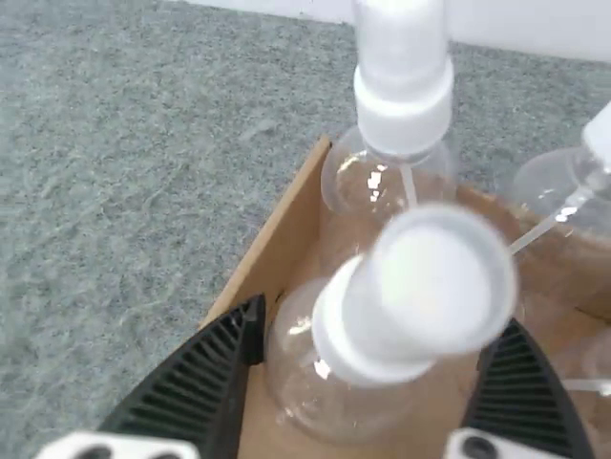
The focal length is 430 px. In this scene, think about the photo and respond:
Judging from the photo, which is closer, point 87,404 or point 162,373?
point 162,373

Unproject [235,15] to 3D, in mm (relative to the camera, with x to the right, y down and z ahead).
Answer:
(-58, -159, 320)

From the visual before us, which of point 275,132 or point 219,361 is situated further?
point 275,132

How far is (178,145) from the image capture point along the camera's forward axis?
0.850ft

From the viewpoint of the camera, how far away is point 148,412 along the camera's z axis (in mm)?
84

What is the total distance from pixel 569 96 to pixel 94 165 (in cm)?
30.8

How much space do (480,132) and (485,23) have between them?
10.0 centimetres

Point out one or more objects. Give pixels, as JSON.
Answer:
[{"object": "capped bottle", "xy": [420, 288]}, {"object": "box", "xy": [278, 230]}]

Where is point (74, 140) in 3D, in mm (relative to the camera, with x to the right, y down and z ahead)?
(-146, -55, 264)

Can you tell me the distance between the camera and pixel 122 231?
23.1 centimetres

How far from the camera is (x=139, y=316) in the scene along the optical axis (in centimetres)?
20.9

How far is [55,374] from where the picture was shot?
0.643 feet

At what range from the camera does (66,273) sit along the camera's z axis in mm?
221

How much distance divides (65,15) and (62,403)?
0.281m

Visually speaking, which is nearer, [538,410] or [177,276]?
[538,410]

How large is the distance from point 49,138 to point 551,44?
34.9 centimetres

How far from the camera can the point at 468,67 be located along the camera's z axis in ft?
1.023

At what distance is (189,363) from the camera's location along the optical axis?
99mm
